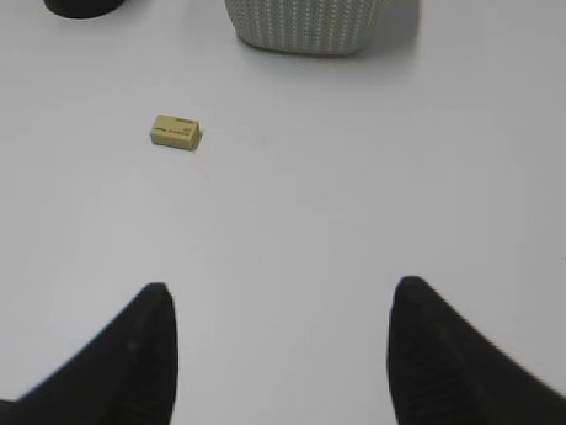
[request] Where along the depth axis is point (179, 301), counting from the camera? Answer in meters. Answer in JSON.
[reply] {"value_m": 0.371}
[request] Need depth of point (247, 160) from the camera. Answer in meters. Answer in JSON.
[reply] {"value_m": 0.439}
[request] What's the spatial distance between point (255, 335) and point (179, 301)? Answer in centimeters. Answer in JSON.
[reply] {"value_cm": 5.3}
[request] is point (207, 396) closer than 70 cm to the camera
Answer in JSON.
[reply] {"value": true}
